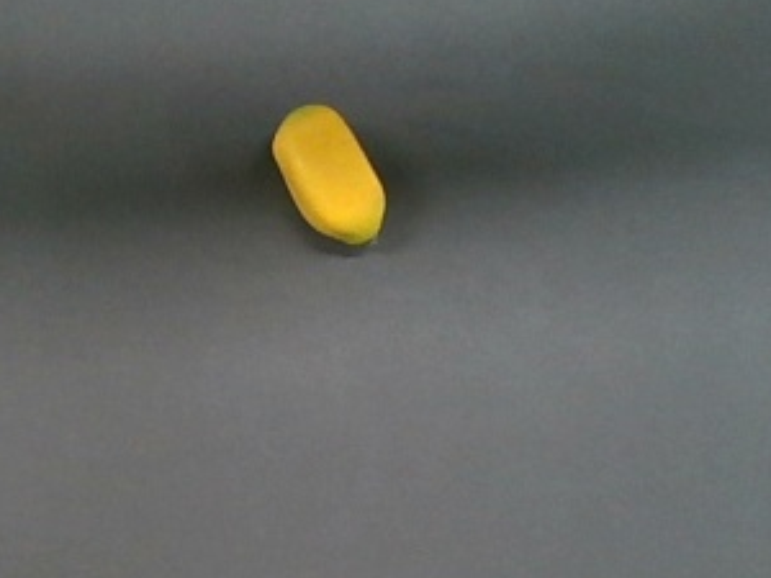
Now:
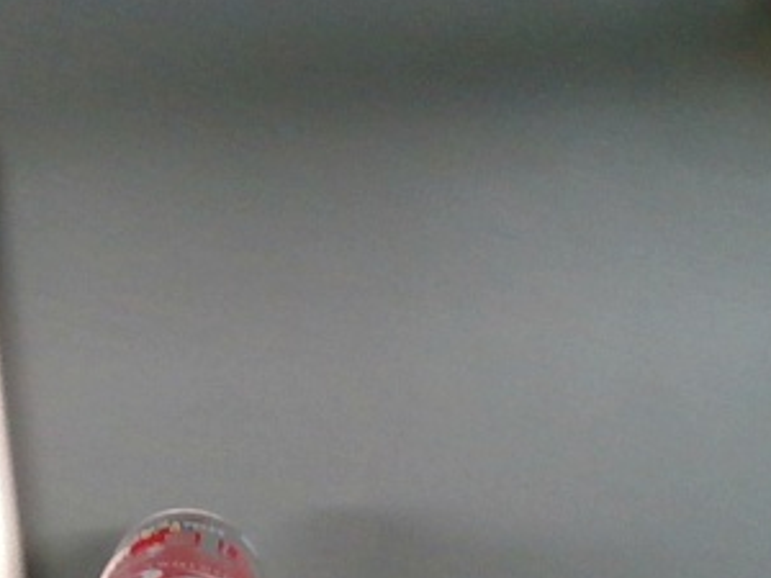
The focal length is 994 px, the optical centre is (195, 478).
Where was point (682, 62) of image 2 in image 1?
[210, 202]
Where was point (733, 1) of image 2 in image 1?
[238, 166]
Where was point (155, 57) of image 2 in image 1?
out of view
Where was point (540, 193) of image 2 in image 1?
[127, 282]
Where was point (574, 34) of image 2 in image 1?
[143, 185]
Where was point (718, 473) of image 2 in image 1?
[249, 459]
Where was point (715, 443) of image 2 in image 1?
[246, 439]
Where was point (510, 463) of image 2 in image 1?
[116, 454]
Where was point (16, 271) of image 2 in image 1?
out of view
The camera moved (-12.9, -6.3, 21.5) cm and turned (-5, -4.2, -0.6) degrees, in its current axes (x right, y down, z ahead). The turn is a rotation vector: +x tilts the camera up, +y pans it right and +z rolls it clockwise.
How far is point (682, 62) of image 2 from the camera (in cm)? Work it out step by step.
Match in image 1: (210, 202)
Lens distortion: small
Without the rotation = (210, 202) rotated by (5, 4.2, 0.6) degrees = (288, 105)
Shift in x = 288 - 682 = -394 px
Pixels from centre = 288 - 195 = 93 px
Depth = (focal length * move right - pixels from centre * move ahead) / shift = (994 * (-12.9) - 93 * 21.5) / (-394) = (-12822.6 - 1999.5) / (-394) = -14822.1 / (-394) = 37.6 cm
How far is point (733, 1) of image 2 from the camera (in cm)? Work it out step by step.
Match in image 1: (238, 166)
Lens distortion: too large to triangulate
Depth by eye: about 36.8 cm
